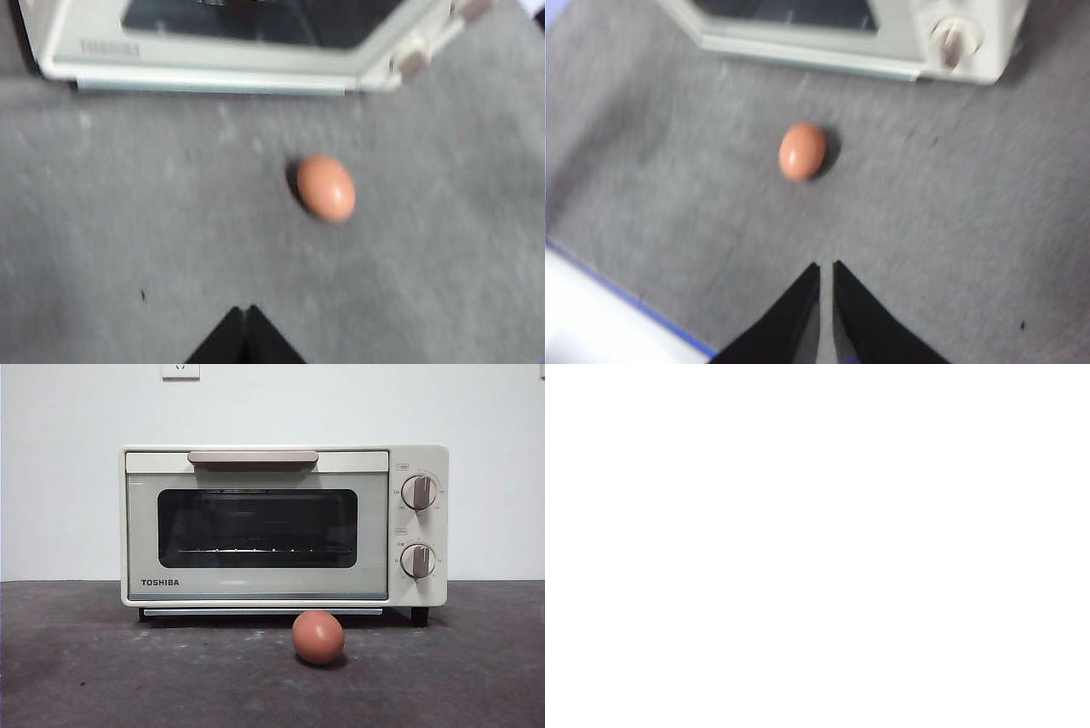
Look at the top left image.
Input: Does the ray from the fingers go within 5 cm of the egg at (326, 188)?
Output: no
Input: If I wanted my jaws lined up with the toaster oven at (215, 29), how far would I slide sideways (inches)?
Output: left by 0.9 in
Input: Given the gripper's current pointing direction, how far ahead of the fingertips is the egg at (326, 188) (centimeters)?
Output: approx. 29.4 cm
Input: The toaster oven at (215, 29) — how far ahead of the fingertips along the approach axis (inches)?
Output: approx. 10.9 in
